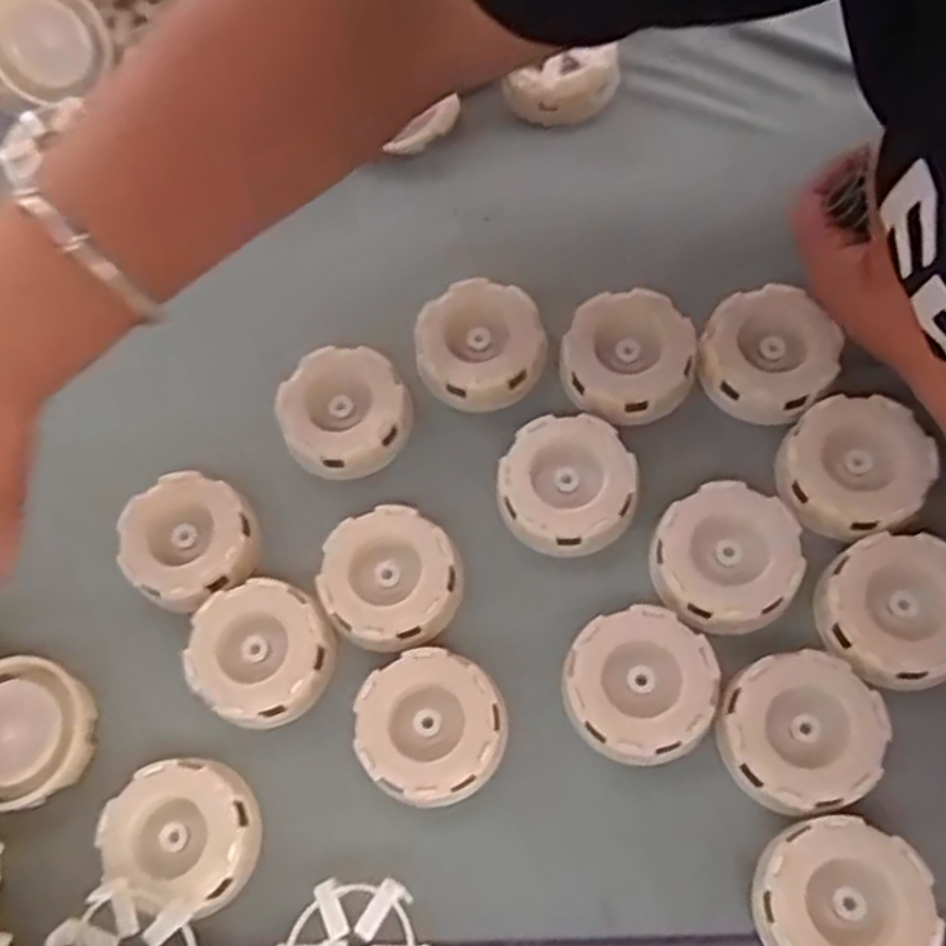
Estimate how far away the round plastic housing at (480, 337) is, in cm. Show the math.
Edge pixels: (480, 278), (480, 413)
Actual span ≈ 6.6 cm
Span in the image = 413 - 278 = 135 px
Focal length ≈ 890 px
Distance = focal length * actual span / span in the image = 890 * 6.6 / 135 = 43.5 cm
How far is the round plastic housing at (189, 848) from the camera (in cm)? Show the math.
Edge pixels: (94, 838), (261, 838)
Actual span ≈ 6.9 cm
Span in the image = 261 - 94 = 167 px
Distance = focal length * actual span / span in the image = 890 * 6.9 / 167 = 36.8 cm
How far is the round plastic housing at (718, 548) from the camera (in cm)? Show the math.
Edge pixels: (648, 558), (805, 558)
Actual span ≈ 6.7 cm
Span in the image = 805 - 648 = 157 px
Distance = focal length * actual span / span in the image = 890 * 6.7 / 157 = 38.0 cm
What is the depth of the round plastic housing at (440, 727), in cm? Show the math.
Edge pixels: (430, 646), (430, 809)
Actual span ≈ 6.8 cm
Span in the image = 809 - 646 = 163 px
Distance = focal length * actual span / span in the image = 890 * 6.8 / 163 = 37.1 cm
